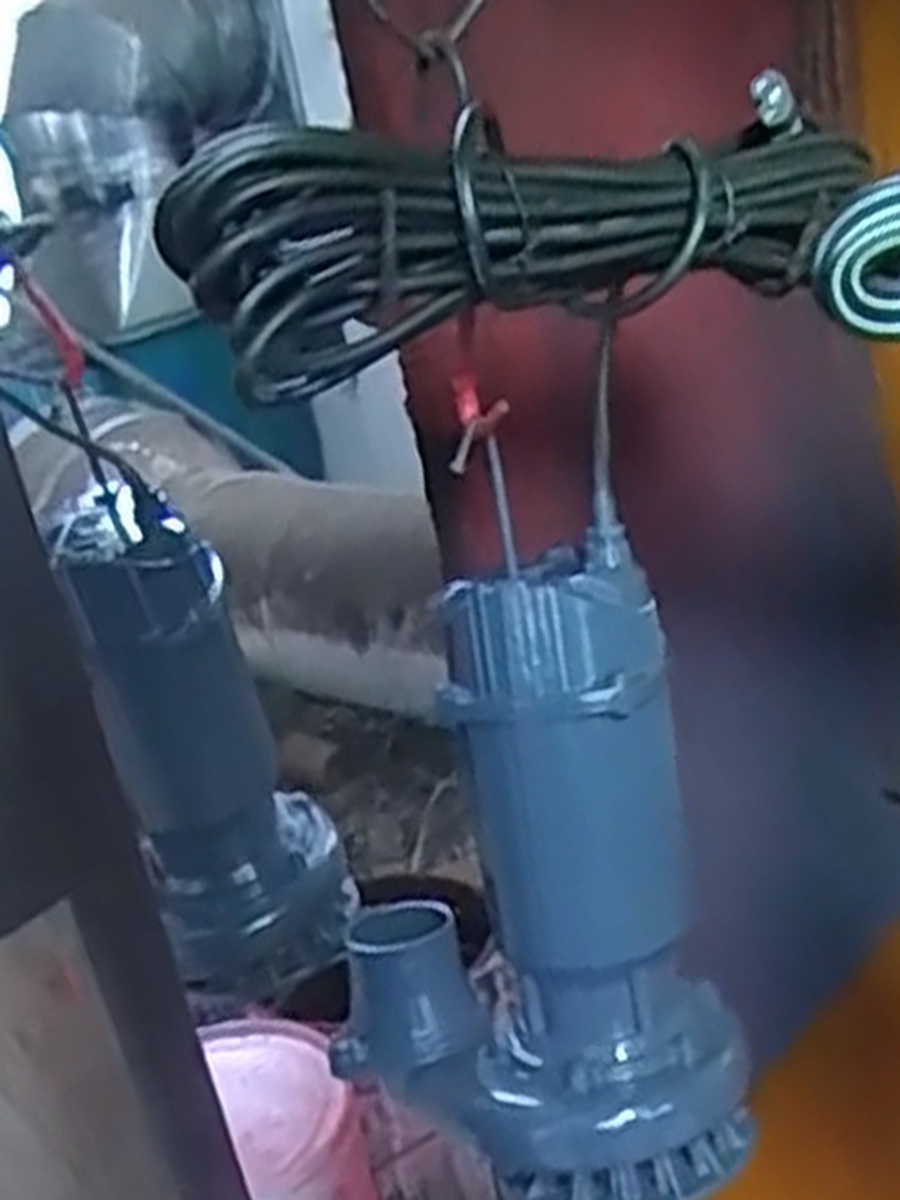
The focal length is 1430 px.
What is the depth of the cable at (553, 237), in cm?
61.1
